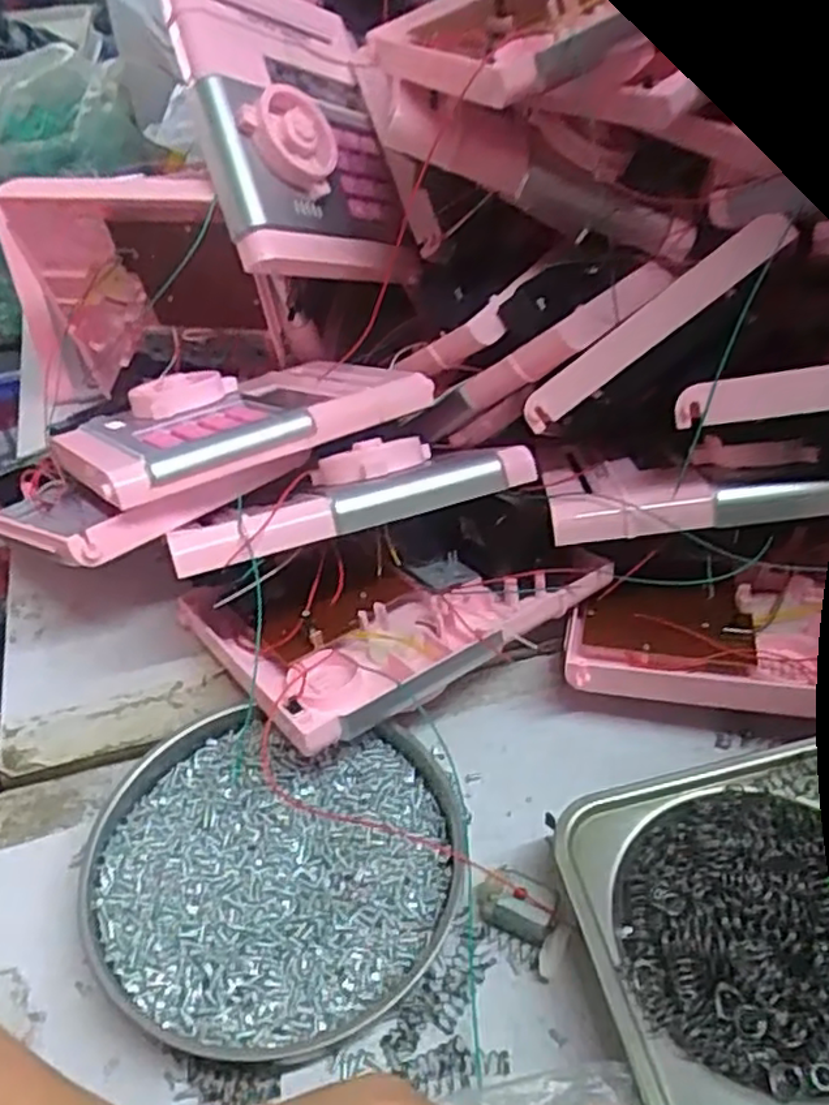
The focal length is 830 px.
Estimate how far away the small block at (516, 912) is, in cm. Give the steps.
Edges: (476, 887), (554, 925)
Physical size ≈ 3.2 cm
Apparent size = √((554 - 476)² + (925 - 887)²) = 87 px
Depth = focal length · physical size / apparent size = 830 · 3.2 / 87 = 30.5 cm
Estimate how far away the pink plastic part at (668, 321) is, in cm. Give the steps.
Edges: (526, 419), (787, 221)
Physical size ≈ 13.9 cm
Apparent size = √((787 - 526)² + (419 - 221)²) = 328 px
Depth = focal length · physical size / apparent size = 830 · 13.9 / 328 = 35.2 cm
